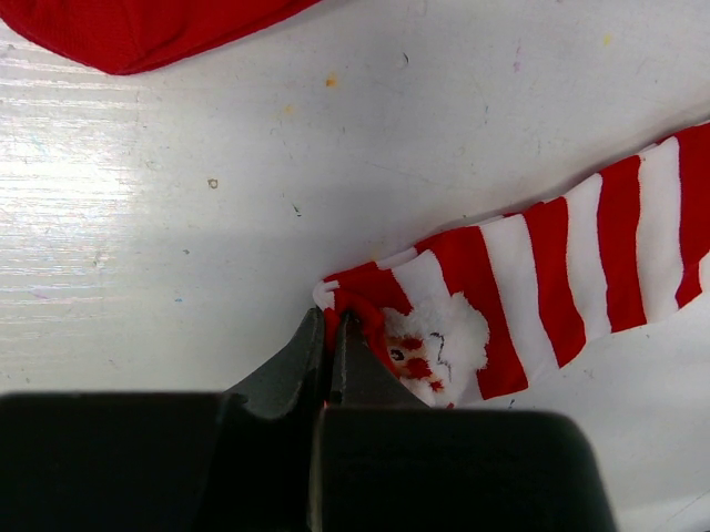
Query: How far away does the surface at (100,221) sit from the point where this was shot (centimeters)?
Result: 12.0 centimeters.
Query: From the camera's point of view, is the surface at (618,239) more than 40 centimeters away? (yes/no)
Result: No.
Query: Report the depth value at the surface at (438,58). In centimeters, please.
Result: 12.4 centimeters.
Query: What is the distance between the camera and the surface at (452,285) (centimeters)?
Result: 15.2 centimeters.
